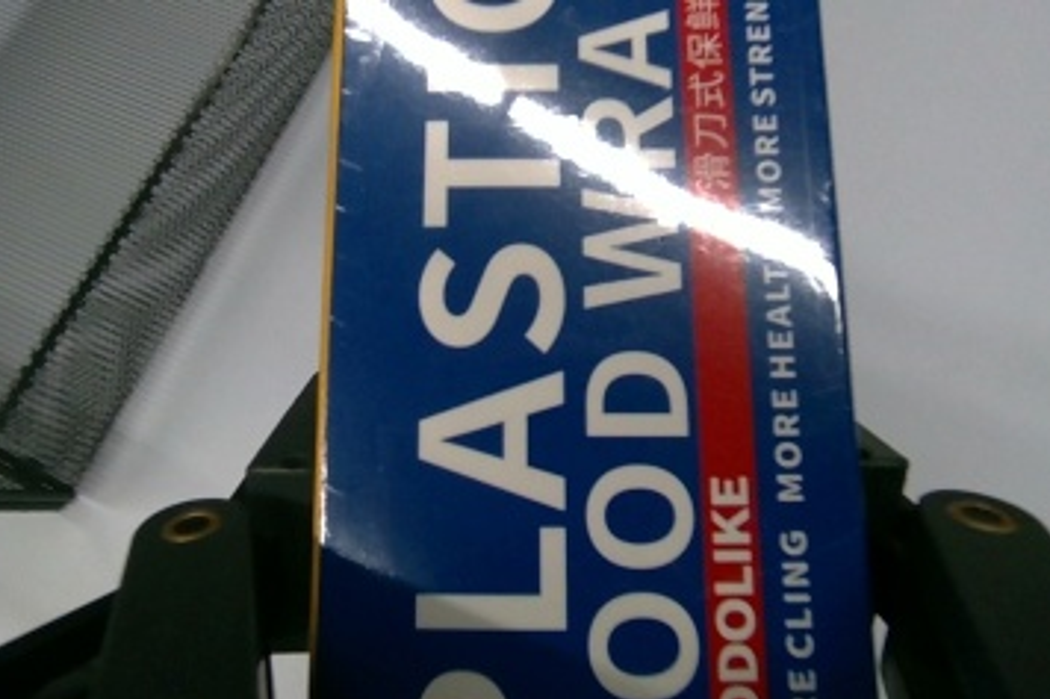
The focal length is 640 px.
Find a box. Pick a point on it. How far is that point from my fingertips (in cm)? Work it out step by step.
Where the fingertips would meet: pixel (542, 391), depth: about 11.2 cm
Box: pixel (576, 355), depth: about 7.0 cm
Forward = object depth - fingertip depth = 7.0 - 11.2 = -4.2 cm
Right of the fingertips: about 0.0 cm
Down from the fingertips: about -0.6 cm
Straight-line distance = sqrt(forward^2 + right^2 + down^2) = sqrt((-4.2)^2 + 0.0^2 + (-0.6)^2) = 4.2 cm
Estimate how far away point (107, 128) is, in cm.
28.3
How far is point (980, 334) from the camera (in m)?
0.229
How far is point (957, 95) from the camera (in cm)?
25.2
